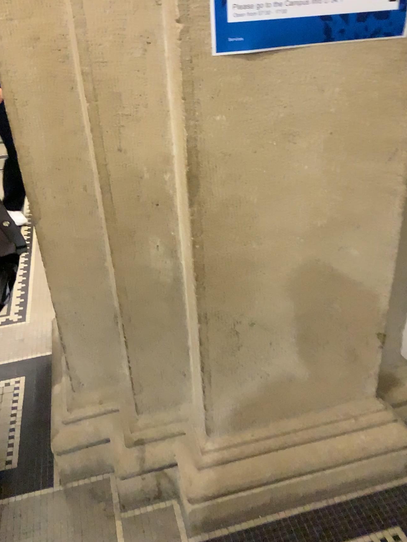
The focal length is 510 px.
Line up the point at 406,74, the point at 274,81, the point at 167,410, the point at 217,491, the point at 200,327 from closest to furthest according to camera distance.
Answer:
the point at 274,81, the point at 406,74, the point at 200,327, the point at 217,491, the point at 167,410

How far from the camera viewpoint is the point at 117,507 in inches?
62.6

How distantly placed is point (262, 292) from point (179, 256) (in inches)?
9.2

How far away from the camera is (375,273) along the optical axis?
1324 millimetres

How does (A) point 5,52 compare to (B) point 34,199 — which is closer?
(A) point 5,52

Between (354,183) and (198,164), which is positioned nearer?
(198,164)

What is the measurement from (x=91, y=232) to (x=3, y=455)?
94 centimetres

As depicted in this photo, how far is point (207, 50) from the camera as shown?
952 millimetres

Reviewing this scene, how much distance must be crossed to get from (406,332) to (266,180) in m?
1.02

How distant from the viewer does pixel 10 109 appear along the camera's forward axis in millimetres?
1189

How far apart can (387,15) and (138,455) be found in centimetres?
132

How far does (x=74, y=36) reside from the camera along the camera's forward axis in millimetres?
1034

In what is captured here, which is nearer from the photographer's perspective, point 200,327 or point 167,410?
point 200,327

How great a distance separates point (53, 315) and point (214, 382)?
928 millimetres

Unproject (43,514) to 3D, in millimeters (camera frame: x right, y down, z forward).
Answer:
(-495, 757, 1586)

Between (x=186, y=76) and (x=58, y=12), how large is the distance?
0.38 meters

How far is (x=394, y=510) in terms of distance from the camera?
154 cm

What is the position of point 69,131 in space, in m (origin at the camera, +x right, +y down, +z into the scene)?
(-0.33, -0.35, 1.25)

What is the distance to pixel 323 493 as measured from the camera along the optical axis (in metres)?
1.58

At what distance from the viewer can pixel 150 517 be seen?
1.56m

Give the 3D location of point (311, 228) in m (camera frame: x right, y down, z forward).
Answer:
(0.26, -0.10, 1.21)

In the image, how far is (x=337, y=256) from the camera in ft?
4.17

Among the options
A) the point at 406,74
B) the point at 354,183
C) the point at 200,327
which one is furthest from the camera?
the point at 200,327
